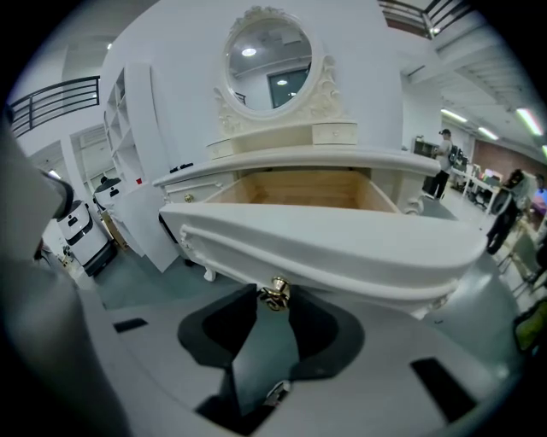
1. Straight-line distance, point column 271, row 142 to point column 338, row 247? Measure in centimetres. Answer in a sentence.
The real-world distance between point column 271, row 142 and point column 338, row 247 is approximately 63.1 cm.
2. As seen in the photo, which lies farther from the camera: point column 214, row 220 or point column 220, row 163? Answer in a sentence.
As for point column 214, row 220 and point column 220, row 163, the farther away is point column 220, row 163.
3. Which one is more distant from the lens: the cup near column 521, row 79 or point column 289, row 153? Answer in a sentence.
This photo doesn't show any cup.
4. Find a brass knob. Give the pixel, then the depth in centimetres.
column 275, row 293, 9.9 cm
